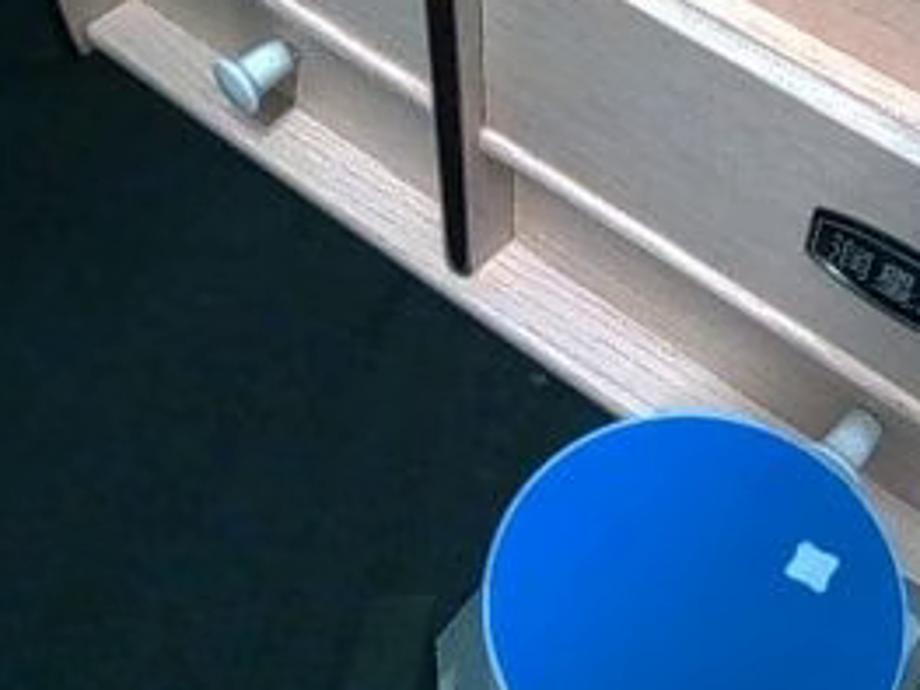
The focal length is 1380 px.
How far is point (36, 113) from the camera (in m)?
0.288
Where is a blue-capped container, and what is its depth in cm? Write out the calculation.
Pixel: (694, 604)
Edge pixels: (487, 663), (907, 607)
Size in pixels = sqrt((907 - 487)**2 + (663 - 607)**2) = 424 px
Physical size ~ 5.2 cm
Depth = focal length * physical size / size in pixels = 1380 * 5.2 / 424 = 16.9 cm
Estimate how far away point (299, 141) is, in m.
0.282
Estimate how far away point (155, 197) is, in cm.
27.6
